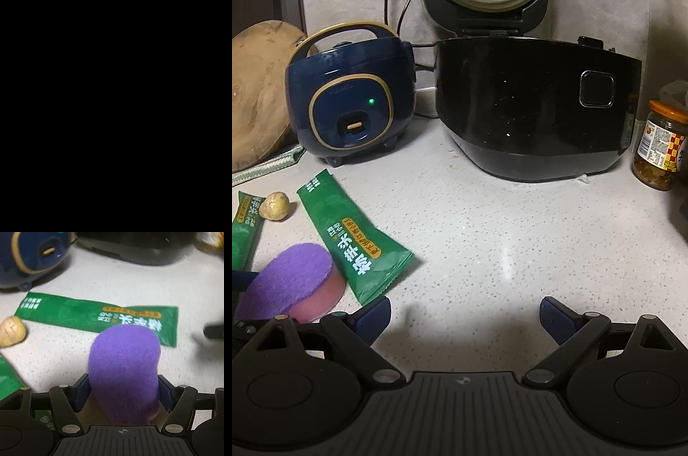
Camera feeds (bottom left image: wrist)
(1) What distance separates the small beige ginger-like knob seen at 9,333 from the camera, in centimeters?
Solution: approximately 19.9 cm
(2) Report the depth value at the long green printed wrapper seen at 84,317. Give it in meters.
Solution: approximately 0.220 m
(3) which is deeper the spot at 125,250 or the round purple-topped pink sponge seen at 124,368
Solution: the spot at 125,250
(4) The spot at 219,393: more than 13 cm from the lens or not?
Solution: no
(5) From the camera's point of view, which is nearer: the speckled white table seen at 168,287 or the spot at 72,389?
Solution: the spot at 72,389
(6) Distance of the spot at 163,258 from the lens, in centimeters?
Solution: approximately 30.8 cm
